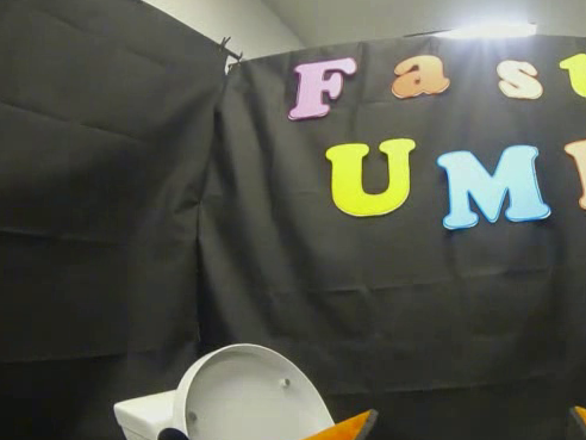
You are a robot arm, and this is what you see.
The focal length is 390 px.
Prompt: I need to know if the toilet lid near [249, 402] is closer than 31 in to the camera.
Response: Yes.

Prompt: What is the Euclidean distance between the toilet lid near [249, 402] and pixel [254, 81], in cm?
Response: 151.1 cm.

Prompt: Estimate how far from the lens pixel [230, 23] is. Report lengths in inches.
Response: 102.1 in.

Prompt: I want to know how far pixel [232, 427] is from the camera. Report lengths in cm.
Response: 51.5 cm.

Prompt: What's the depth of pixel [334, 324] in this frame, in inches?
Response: 47.4 in.

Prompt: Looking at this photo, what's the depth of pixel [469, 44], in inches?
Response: 60.6 in.

